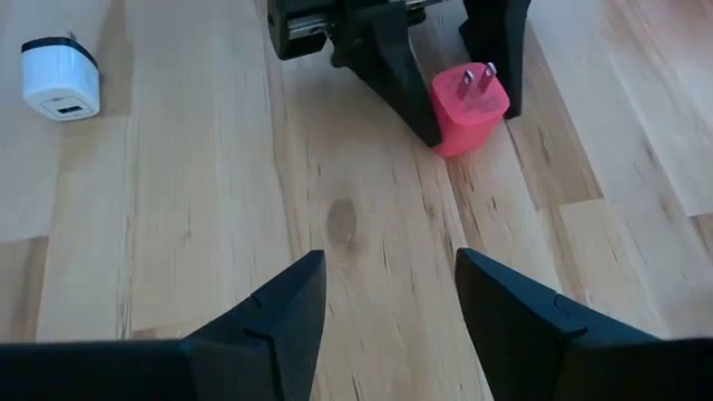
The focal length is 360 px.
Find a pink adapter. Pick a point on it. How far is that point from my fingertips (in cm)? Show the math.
Where the fingertips would meet: pixel (399, 262), depth ≈ 10.9 cm
Pink adapter: pixel (468, 106), depth ≈ 18.3 cm
Forward = object depth - fingertip depth = 18.3 - 10.9 = 7.4 cm
Right of the fingertips ≈ 4.2 cm
Down from the fingertips ≈ -6.6 cm
Straight-line distance = √(forward² + right² + down²) = √(7.4² + 4.2² + (-6.6)²) = 10.8 cm
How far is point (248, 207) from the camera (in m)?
0.200
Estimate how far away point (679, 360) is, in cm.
4.0
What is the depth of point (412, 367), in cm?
17.5
